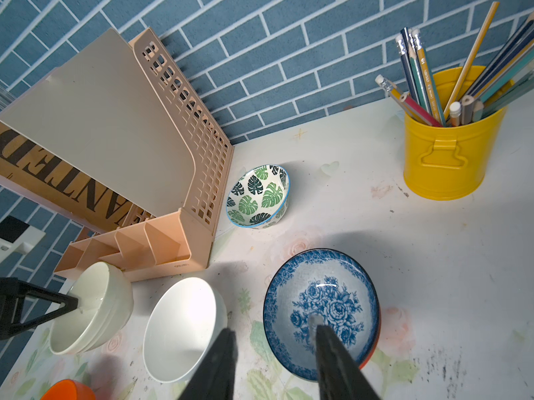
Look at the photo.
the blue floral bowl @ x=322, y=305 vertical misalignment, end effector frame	0.131 m down
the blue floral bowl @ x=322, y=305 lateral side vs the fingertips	right
